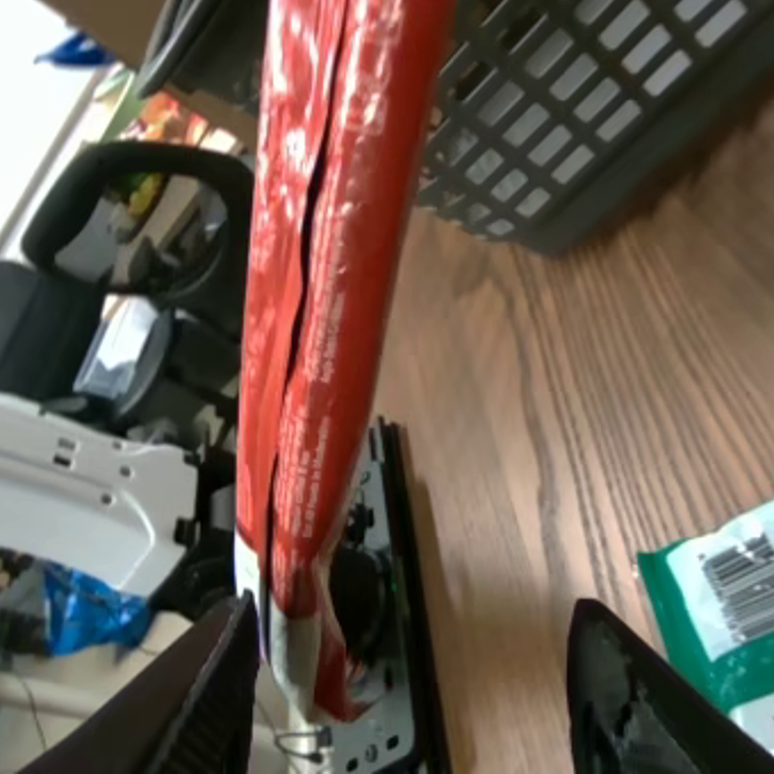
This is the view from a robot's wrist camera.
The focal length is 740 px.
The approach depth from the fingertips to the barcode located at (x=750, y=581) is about 16 cm.
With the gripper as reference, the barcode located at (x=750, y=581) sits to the right.
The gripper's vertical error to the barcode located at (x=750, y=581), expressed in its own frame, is 13 cm down.
